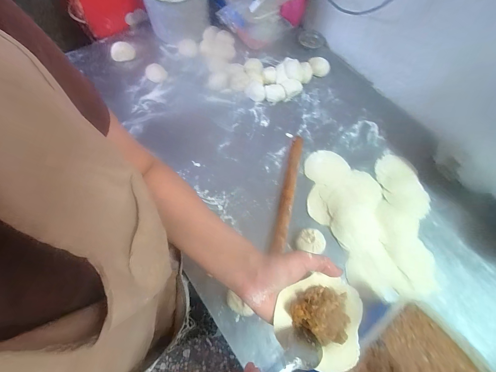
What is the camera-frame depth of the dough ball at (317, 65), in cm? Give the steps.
Edges: (310, 65), (330, 65)
Actual size across the view ~ 6.5 cm
Apparent size = 330 - 310 = 20 px
Focal length ~ 240 px
Depth = focal length * actual size / apparent size = 240 * 6.5 / 20 = 78.0 cm
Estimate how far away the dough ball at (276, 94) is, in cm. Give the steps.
Edges: (265, 93), (285, 93)
Actual size across the view ~ 6.1 cm
Apparent size = 285 - 265 = 20 px
Depth = focal length * actual size / apparent size = 240 * 6.1 / 20 = 73.2 cm
